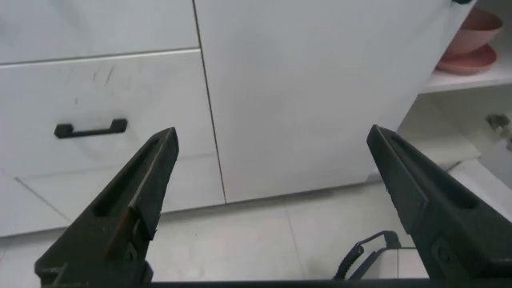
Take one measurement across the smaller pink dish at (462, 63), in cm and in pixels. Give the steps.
Physical size ≈ 12.2 cm
Edges: (442, 70), (496, 54)
Apparent size = sqrt((496 - 442)^2 + (70 - 54)^2) = 56 px
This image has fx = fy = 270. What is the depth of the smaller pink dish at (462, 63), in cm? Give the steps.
Distance = focal length * physical size / apparent size = 270 * 12.2 / 56 = 58.8 cm
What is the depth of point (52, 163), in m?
0.463
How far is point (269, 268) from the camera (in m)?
0.691
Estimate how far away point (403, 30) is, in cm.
38.5
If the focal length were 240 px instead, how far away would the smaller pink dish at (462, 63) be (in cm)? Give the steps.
Distance = focal length * physical size / apparent size = 240 * 12.2 / 56 = 52.3 cm
